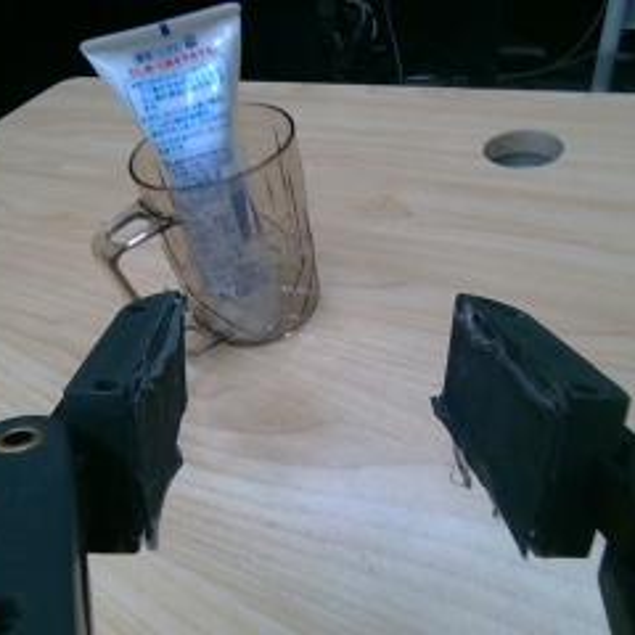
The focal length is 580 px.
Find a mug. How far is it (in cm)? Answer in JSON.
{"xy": [228, 223], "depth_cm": 24.7}
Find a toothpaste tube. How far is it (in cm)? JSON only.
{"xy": [165, 62], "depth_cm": 22.5}
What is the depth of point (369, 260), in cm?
33.3
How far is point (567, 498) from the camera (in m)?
0.07
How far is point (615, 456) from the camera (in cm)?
7.2
